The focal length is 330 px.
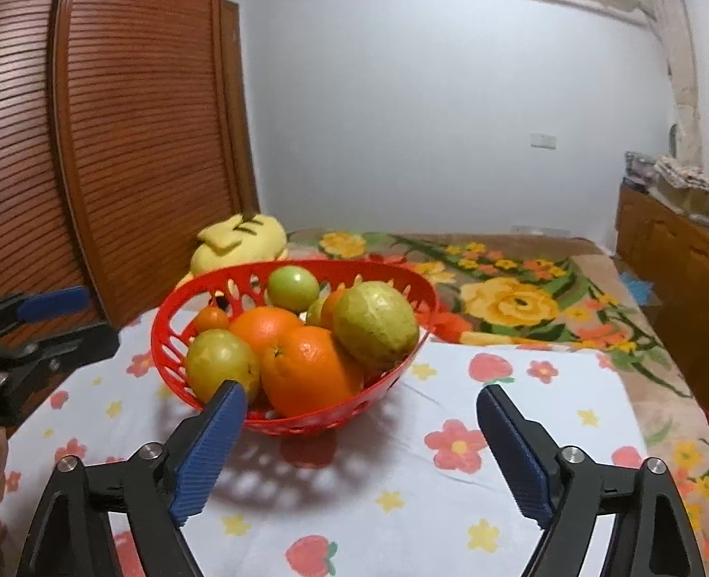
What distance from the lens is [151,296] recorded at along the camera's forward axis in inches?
34.59

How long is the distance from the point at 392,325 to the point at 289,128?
219.5 cm

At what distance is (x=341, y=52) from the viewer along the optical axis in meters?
1.693

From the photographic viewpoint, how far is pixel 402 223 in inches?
85.37

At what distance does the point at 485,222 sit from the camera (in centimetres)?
199.6

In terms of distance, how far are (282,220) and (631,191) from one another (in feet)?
8.020

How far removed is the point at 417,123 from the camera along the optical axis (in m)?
1.813

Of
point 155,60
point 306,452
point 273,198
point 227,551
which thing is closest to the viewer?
point 227,551

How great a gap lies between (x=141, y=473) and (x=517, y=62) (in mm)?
2204

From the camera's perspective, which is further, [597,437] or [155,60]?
[155,60]

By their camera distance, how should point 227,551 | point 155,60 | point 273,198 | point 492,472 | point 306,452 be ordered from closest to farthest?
point 227,551 < point 492,472 < point 306,452 < point 155,60 < point 273,198

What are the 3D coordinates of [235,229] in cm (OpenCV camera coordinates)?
(-42.9, -21.3, 111.5)

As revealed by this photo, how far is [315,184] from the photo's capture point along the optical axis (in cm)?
220.0

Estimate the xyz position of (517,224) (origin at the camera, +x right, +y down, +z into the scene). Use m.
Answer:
(1.064, -0.425, 1.929)

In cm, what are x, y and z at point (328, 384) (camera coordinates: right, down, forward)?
(-1.8, 6.6, 22.0)

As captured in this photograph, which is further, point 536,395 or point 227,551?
point 536,395

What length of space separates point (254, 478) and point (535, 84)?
2184 mm

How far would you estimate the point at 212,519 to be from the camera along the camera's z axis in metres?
0.187

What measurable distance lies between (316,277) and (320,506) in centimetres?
24.5

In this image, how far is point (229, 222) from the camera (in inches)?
43.50

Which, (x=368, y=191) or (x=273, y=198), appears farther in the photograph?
(x=273, y=198)

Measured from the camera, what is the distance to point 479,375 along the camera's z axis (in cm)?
31.1

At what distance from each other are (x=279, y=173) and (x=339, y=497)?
2.314 meters
